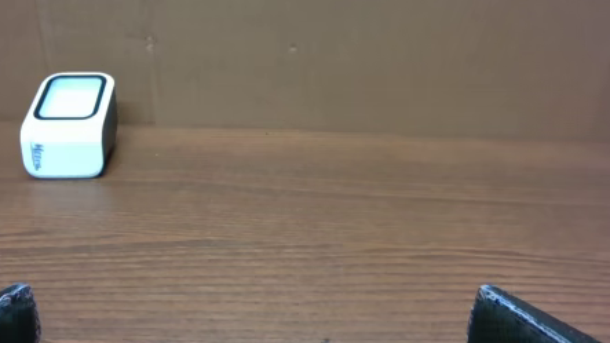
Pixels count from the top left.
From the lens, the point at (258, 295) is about 35.7 cm away.
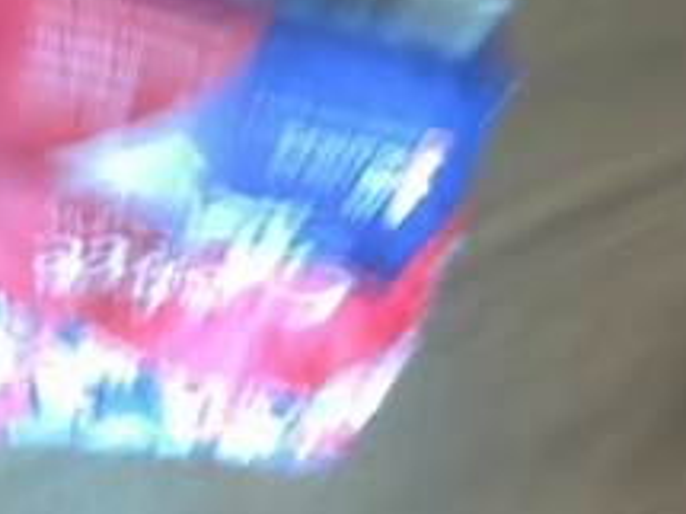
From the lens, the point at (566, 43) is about 31.8 cm away.
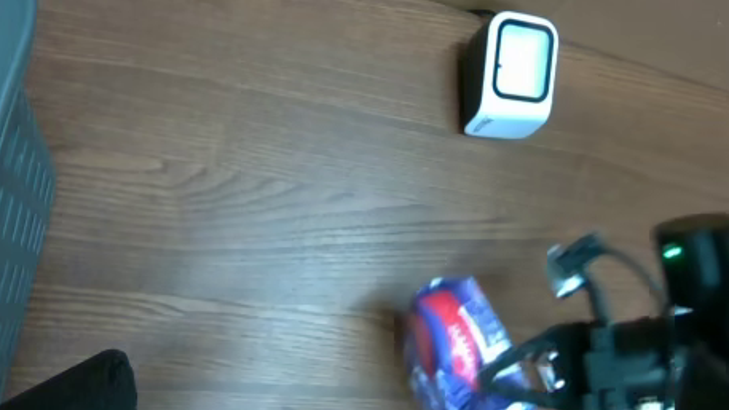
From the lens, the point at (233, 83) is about 52.5 cm away.
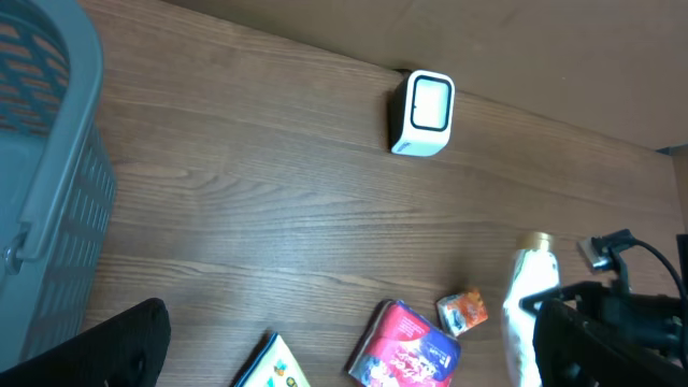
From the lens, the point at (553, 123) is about 77.4 cm away.
